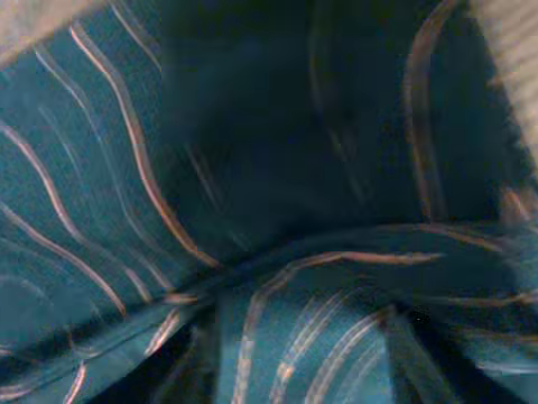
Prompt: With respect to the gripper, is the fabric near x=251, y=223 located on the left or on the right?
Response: Left for the fabric near x=251, y=223.

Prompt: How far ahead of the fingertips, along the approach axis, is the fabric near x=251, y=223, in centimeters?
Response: About 1.6 centimeters along the axis.

